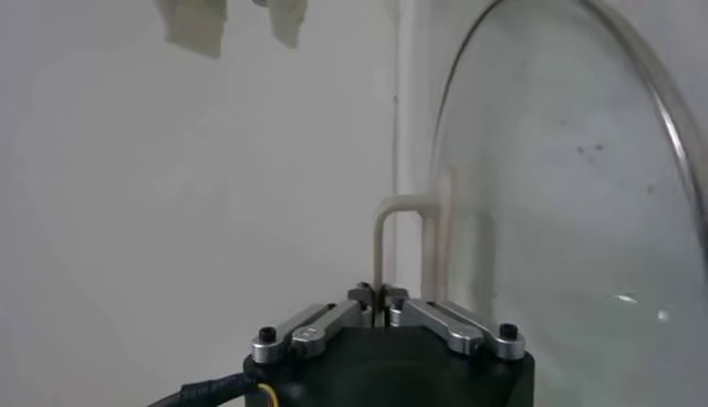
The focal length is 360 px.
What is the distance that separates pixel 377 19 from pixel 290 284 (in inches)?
17.82

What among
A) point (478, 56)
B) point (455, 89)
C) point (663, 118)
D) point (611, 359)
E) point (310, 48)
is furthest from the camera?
point (310, 48)

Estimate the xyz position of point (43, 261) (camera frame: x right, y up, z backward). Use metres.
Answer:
(-0.533, -0.093, -0.611)

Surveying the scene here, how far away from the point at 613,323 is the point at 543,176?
6.6 cm

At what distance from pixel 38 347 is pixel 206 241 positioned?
0.375 meters

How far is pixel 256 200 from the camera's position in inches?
23.67

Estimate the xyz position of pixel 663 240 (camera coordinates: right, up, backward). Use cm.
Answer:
(9.0, -1.0, -10.6)

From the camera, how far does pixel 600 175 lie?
0.128 metres

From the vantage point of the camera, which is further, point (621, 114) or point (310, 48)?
point (310, 48)

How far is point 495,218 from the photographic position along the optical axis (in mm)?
215

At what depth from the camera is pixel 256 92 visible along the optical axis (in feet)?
1.852

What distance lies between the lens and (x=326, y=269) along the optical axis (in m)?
0.630

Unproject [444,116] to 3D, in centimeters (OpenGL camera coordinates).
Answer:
(7.2, 7.5, -30.4)

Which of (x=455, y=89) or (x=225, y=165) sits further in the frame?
(x=225, y=165)

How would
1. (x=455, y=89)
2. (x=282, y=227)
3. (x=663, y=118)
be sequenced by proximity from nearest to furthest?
1. (x=663, y=118)
2. (x=455, y=89)
3. (x=282, y=227)

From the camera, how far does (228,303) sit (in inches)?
25.12

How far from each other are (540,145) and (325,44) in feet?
1.526

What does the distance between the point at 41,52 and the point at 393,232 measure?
0.604 metres

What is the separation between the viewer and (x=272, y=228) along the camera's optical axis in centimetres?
61.2

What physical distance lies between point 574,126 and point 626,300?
6.6cm

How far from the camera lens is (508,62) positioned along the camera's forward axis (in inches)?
7.51

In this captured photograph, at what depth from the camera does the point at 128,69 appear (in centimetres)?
54.7

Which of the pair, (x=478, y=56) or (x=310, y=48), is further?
(x=310, y=48)
